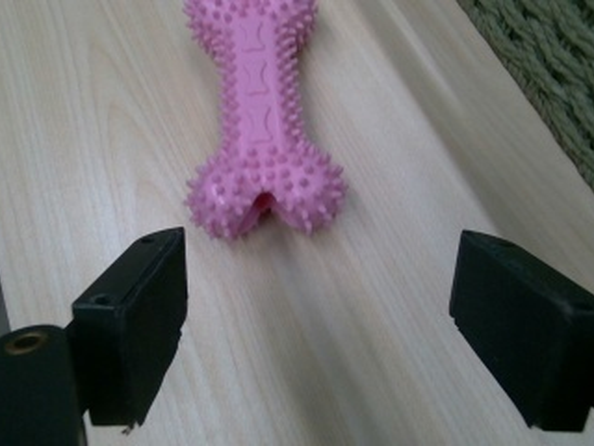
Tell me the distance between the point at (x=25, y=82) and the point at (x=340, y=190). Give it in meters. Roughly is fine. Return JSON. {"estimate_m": 0.17}
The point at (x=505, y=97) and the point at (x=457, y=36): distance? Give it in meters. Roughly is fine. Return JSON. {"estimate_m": 0.04}
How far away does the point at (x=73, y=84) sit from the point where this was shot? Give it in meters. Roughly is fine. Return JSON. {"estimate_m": 0.19}
